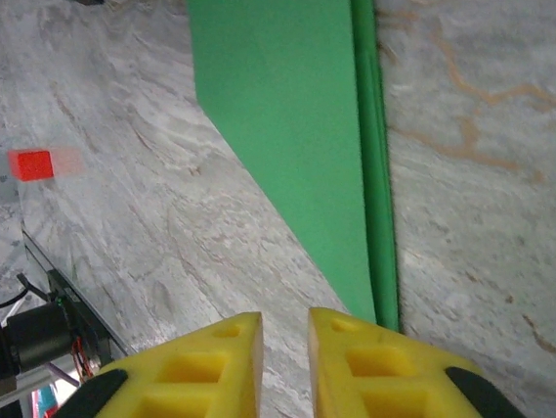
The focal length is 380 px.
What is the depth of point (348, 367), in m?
0.065
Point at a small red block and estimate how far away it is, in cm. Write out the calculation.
Position in the image: (31, 163)
Endpoints: (28, 149), (32, 180)
Apparent span = sqrt((32 - 28)^2 + (180 - 149)^2) = 31 px
Real span: about 3.3 cm
Distance from the camera = focal length * real span / apparent span = 380 * 3.3 / 31 = 40.5 cm
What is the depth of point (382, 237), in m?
0.114
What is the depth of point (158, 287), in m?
0.255
